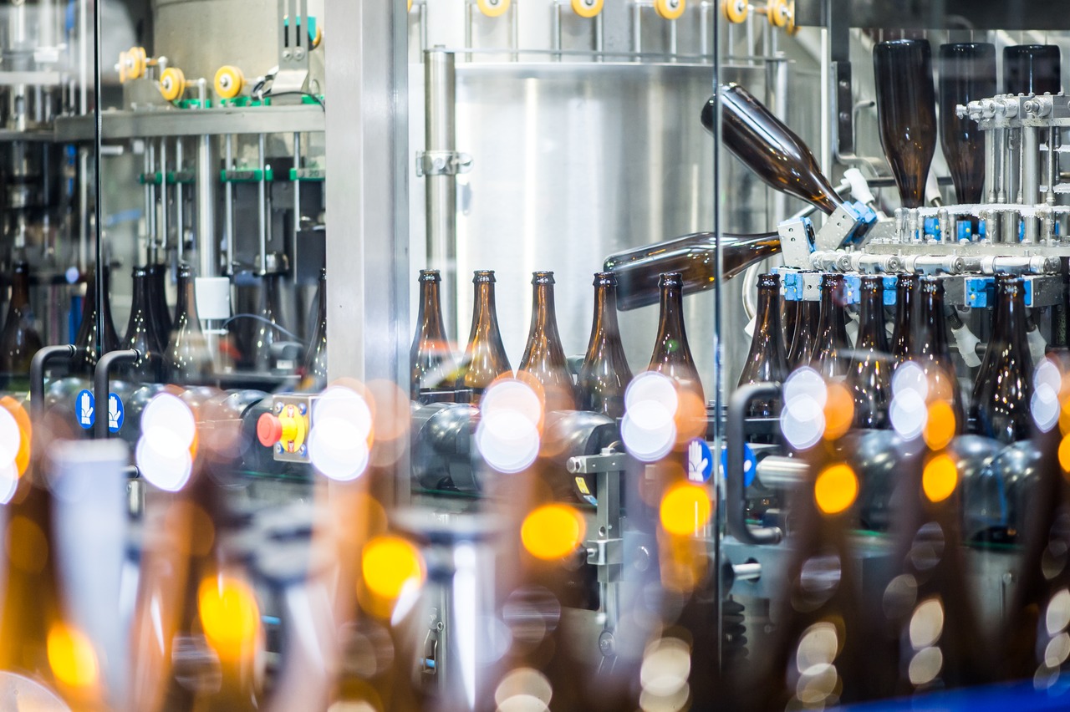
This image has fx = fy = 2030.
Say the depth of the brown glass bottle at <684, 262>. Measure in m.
About 2.95 m
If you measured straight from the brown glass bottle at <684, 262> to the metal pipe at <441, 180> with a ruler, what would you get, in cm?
About 48 cm
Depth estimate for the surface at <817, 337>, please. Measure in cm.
About 285 cm
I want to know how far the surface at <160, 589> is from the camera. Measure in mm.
About 2973 mm
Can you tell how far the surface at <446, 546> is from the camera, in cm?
About 272 cm
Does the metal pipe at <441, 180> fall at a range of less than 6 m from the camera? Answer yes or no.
Yes
